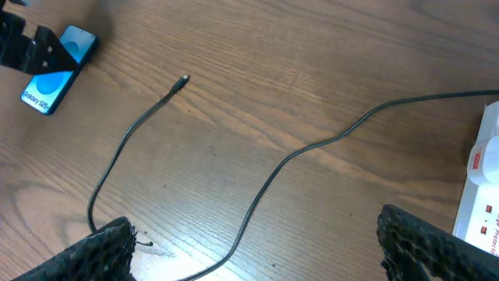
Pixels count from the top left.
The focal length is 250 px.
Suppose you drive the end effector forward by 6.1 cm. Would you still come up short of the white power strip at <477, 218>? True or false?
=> True
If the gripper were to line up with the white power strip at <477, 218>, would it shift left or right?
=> I'd say right.
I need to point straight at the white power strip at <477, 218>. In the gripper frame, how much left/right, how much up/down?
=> Go 23.1 cm right and 10.7 cm down.
